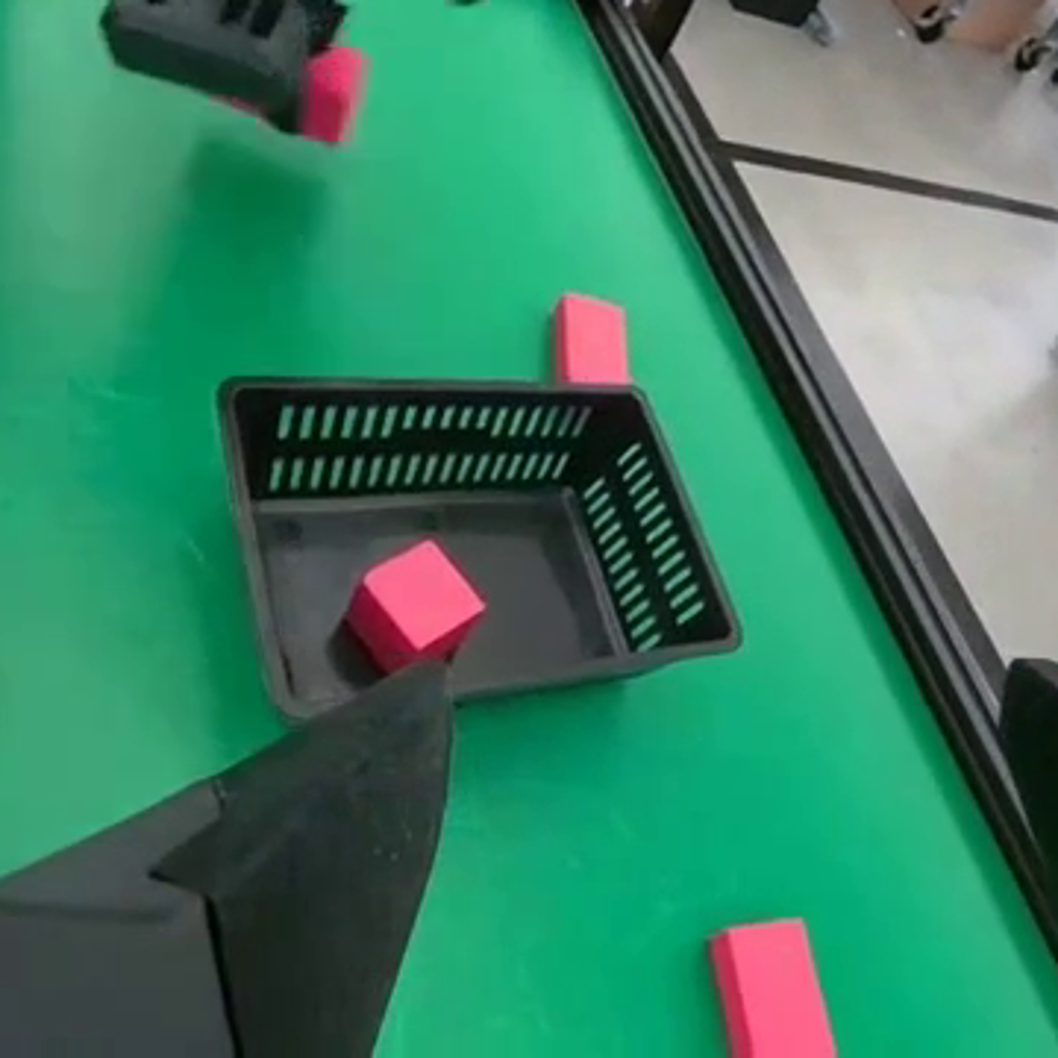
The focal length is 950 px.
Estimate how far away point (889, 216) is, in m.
2.41
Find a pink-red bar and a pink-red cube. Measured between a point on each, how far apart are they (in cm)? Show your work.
Pink-red bar: pixel (771, 1003), depth ≈ 29.2 cm
Pink-red cube: pixel (412, 615), depth ≈ 29.0 cm
Difference across the image ≈ 16.2 cm
Depth difference = 29.2 - 29.0 = 0.2 cm
Total distance = sqrt(difference across the image^2 + depth difference^2) = sqrt(16.2^2 + 0.2^2) = 16.2 cm
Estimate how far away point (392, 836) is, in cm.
8.5
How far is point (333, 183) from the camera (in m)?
0.41
